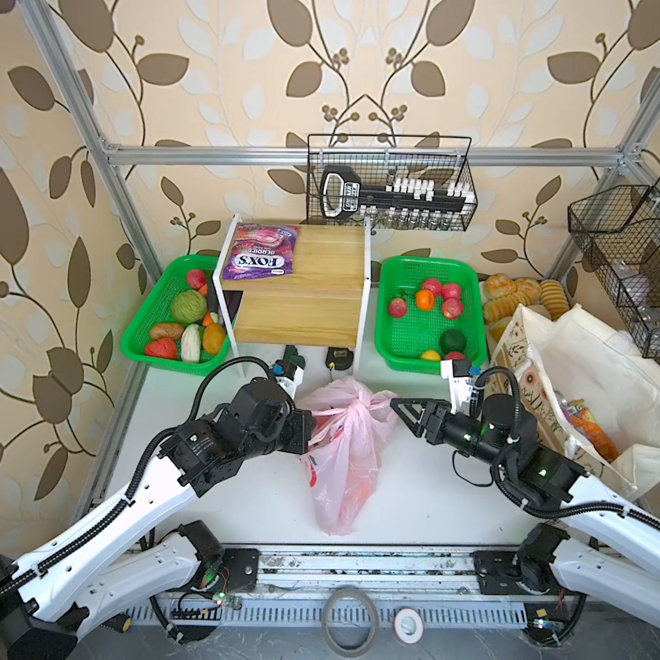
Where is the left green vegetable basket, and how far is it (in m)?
(181, 327), 1.067 m
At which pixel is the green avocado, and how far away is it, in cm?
(450, 341), 102.8 cm
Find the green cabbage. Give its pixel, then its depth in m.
(188, 306), 1.058 m
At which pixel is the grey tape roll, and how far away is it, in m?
(358, 590), 0.745 m
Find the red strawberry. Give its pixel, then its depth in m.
(159, 347), 0.997 m
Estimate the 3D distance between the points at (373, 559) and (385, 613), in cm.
8.6
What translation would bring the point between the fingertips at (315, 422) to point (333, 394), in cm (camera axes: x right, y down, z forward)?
3.2, -4.4, 4.2
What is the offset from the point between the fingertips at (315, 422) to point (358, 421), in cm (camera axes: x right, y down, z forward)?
7.5, -1.2, -4.2
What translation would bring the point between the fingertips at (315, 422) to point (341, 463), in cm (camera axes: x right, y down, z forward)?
4.6, 6.1, -4.3
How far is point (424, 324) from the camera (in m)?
1.128
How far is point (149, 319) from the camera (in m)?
1.060
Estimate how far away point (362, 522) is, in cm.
81.5
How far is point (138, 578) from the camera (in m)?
0.547
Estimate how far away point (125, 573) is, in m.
0.541
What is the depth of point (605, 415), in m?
0.813
